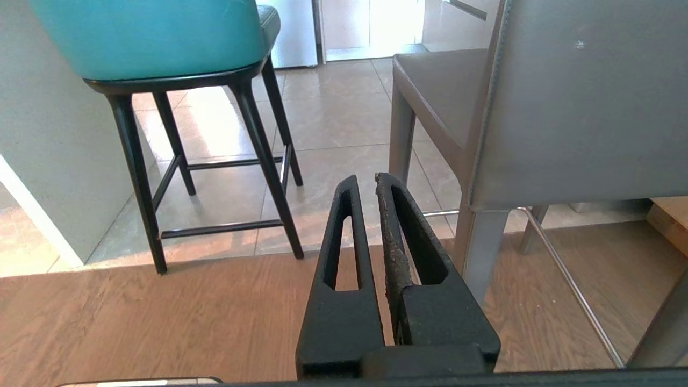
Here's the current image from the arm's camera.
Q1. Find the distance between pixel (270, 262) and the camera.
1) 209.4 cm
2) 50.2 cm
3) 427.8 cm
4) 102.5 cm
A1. 4) 102.5 cm

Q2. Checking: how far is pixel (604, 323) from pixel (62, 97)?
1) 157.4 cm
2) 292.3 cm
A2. 1) 157.4 cm

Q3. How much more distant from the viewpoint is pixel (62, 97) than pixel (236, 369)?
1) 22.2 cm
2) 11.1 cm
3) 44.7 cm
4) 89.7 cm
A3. 1) 22.2 cm

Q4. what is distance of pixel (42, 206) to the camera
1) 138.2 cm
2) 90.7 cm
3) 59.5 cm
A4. 2) 90.7 cm

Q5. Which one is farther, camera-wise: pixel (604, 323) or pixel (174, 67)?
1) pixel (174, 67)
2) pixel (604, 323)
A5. 2) pixel (604, 323)

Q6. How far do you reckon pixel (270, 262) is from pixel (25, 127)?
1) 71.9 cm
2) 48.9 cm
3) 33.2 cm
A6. 1) 71.9 cm

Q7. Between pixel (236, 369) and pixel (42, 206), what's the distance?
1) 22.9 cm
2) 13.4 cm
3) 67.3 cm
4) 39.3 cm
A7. 3) 67.3 cm

